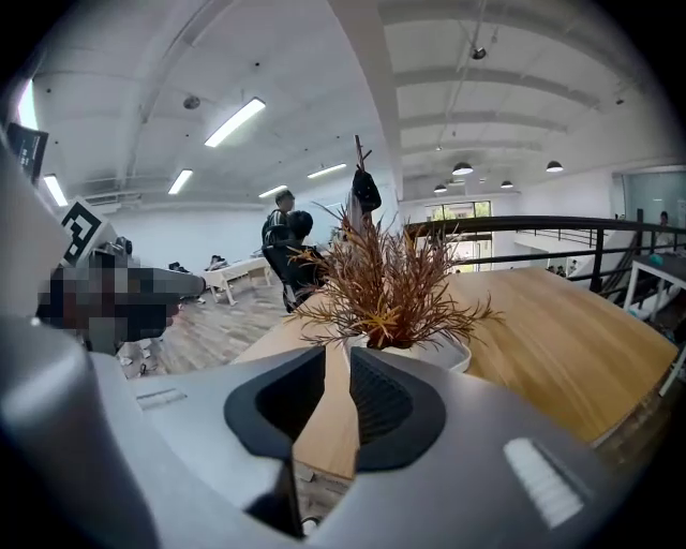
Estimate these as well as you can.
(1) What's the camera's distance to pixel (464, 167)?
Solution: 2.71 m
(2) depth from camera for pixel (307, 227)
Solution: 1.29 m
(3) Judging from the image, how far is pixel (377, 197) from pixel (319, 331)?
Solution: 0.90 m
